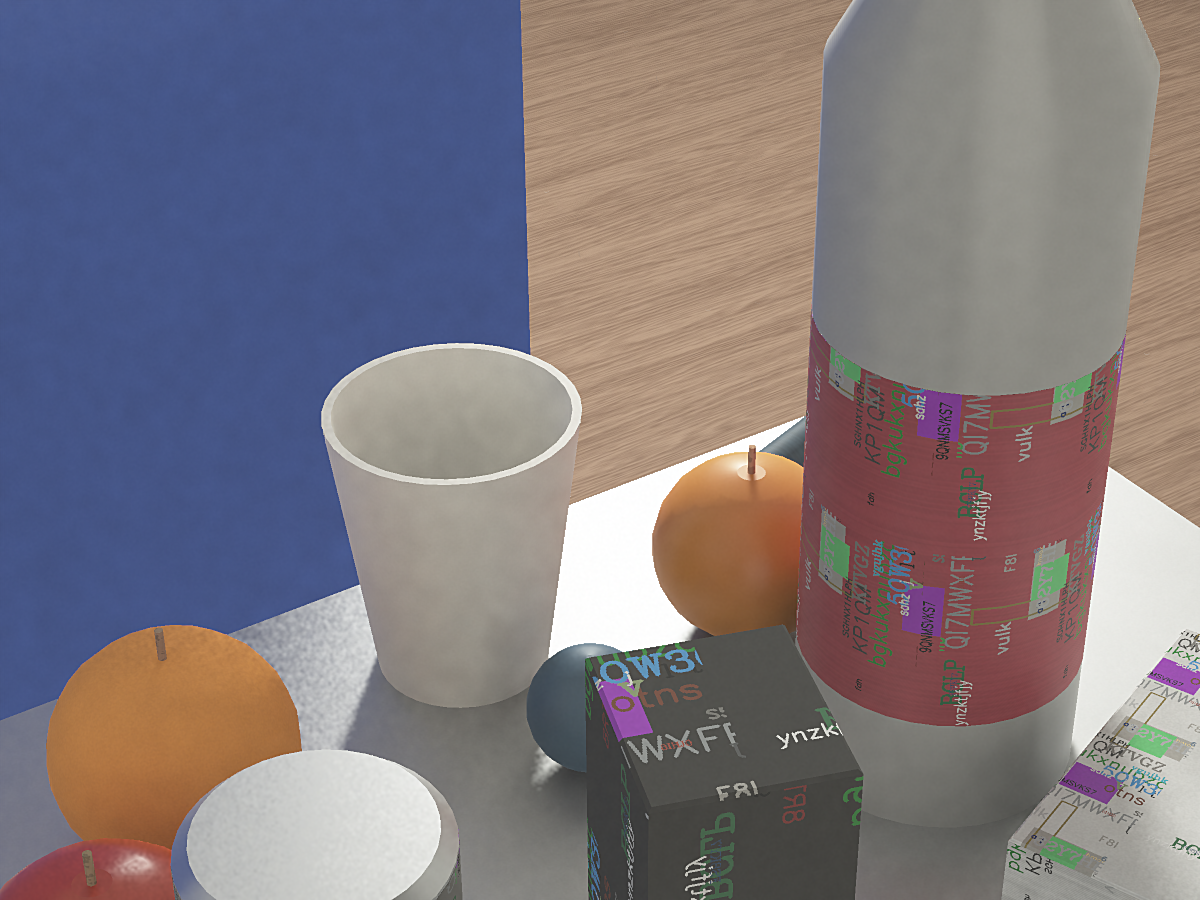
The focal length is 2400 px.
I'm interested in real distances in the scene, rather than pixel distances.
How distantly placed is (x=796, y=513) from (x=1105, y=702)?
0.117m

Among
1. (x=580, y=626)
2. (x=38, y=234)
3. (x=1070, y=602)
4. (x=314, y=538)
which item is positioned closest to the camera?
(x=1070, y=602)

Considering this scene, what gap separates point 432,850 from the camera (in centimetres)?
54.4

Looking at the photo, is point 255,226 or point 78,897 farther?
point 255,226

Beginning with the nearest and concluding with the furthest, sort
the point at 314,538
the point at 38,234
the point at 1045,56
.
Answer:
the point at 1045,56, the point at 38,234, the point at 314,538

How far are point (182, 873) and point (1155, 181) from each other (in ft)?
8.536

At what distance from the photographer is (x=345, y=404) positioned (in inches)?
29.88

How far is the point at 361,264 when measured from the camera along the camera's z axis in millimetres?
1203

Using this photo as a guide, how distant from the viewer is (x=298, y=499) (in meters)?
1.252

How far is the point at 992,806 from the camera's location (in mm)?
725

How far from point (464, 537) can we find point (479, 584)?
0.021 meters

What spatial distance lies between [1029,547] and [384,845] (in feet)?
0.722

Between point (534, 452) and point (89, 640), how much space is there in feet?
1.668

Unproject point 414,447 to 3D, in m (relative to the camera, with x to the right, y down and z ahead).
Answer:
(-0.061, -0.001, 0.788)

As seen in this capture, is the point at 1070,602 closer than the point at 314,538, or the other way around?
the point at 1070,602

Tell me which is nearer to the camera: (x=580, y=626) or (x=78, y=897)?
(x=78, y=897)

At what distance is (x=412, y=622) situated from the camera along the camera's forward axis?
753mm

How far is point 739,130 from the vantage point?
3112 millimetres

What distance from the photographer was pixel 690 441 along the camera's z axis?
2.508 metres

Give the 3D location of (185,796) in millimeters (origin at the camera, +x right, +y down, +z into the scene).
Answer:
(-116, 97, 673)

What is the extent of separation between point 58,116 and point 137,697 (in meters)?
0.464

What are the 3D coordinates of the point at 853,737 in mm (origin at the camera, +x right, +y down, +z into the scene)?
(76, 86, 721)

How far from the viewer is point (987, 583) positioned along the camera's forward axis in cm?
67.5
